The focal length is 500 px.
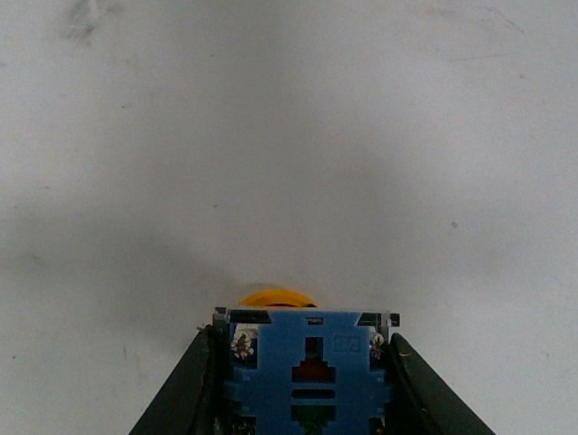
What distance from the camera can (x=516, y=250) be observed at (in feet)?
0.576

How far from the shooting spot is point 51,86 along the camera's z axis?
6.61 inches

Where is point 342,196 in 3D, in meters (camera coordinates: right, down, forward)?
(0.018, -0.007, 0.172)

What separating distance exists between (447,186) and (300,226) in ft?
0.176

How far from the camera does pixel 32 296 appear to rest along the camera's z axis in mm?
156

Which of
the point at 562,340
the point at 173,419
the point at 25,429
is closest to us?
the point at 173,419

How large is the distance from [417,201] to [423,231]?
0.010 metres

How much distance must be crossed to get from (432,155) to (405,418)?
114 millimetres

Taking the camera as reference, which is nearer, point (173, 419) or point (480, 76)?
point (173, 419)

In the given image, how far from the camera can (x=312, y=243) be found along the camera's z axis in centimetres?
16.8

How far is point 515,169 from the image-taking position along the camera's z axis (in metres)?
0.180

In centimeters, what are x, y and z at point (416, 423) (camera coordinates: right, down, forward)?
(2.0, 3.3, 7.9)

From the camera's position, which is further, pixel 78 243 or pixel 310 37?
pixel 310 37

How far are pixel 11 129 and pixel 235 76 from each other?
80mm

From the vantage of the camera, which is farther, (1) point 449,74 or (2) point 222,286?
(1) point 449,74

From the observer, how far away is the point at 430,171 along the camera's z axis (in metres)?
0.177

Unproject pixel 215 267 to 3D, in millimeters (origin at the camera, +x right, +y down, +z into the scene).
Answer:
(-25, 17, 164)

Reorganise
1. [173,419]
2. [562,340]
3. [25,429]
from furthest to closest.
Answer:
1. [562,340]
2. [25,429]
3. [173,419]

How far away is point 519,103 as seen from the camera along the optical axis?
0.606 feet

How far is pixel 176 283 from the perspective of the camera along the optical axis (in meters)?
0.162

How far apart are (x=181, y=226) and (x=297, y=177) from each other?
43 mm

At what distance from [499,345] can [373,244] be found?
54 millimetres

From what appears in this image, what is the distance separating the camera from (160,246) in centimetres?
16.3
